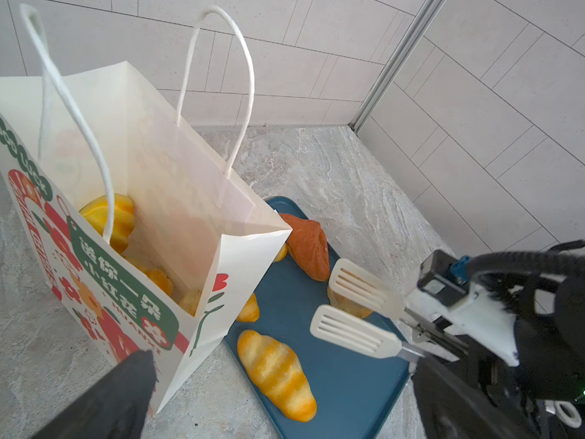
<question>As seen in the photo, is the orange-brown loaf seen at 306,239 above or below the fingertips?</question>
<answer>The orange-brown loaf seen at 306,239 appears above the fingertips in the photo.</answer>
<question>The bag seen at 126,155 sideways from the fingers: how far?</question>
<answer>Roughly 0.178 m left.</answer>
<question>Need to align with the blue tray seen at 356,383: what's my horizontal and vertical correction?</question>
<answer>Just 0.113 m right and 0.337 m down.</answer>
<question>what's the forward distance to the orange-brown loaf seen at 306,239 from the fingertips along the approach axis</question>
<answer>Estimated 0.362 m.</answer>
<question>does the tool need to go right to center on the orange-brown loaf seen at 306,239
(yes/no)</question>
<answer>yes</answer>
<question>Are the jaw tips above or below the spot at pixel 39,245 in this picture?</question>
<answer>The jaw tips appear below the spot at pixel 39,245 in the picture.</answer>
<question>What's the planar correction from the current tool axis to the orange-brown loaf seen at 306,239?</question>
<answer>The gripper should go 0.042 m right and 0.196 m down.</answer>
